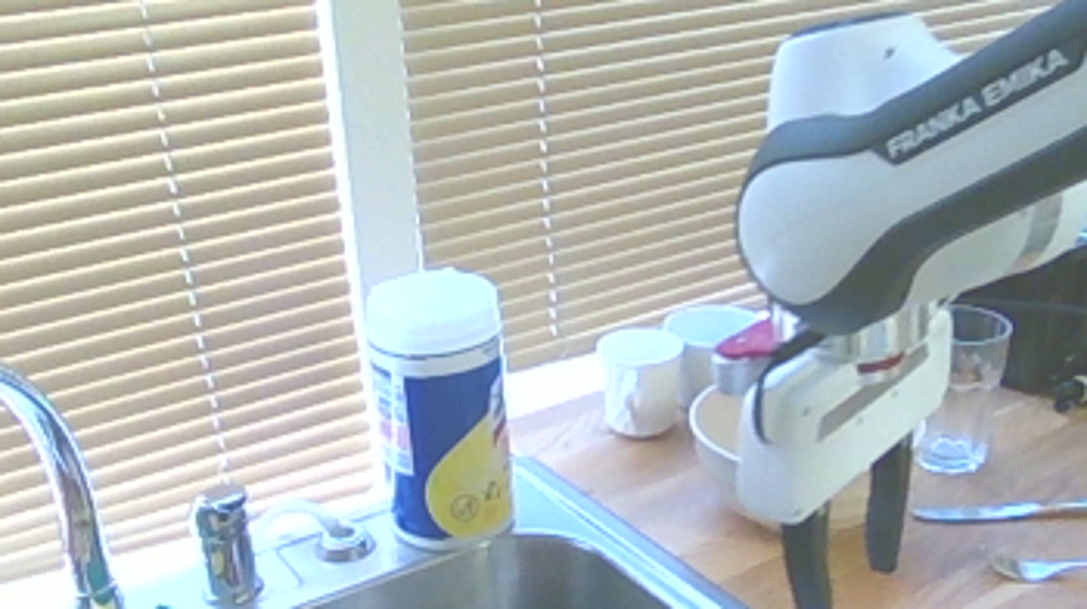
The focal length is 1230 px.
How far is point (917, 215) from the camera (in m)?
0.498
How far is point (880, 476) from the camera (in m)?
0.780
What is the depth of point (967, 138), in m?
0.473
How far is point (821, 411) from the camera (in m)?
0.674
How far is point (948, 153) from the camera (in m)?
0.481
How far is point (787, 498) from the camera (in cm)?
66.0
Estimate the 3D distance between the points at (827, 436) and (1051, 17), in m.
0.290
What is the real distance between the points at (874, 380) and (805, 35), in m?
0.205
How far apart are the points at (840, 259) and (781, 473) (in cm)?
16.4
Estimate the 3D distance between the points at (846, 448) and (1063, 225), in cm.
17.8
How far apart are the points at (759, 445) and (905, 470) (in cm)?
16.8
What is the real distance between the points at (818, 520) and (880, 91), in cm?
24.1
